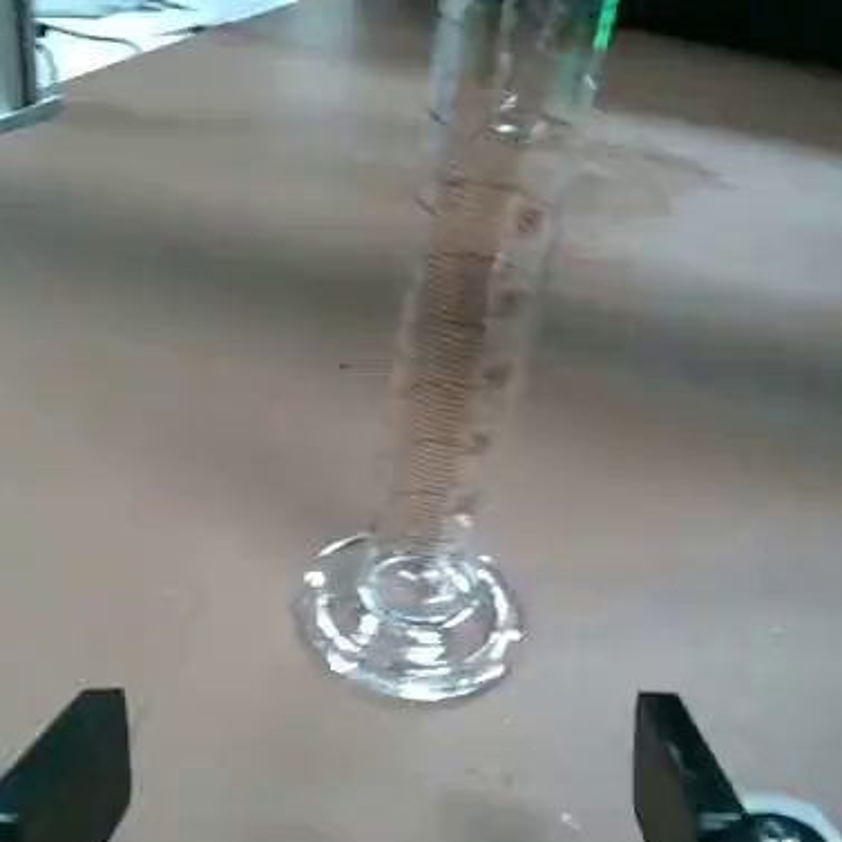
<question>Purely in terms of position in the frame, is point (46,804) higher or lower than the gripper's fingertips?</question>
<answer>Point (46,804) is lower in the frame.</answer>
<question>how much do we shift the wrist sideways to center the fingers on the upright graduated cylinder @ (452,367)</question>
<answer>Approximately 1.2 centimeters to the right.</answer>
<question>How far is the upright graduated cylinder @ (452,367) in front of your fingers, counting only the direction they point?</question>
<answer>3.7 centimeters forward.</answer>
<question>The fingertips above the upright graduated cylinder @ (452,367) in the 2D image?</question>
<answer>No.</answer>
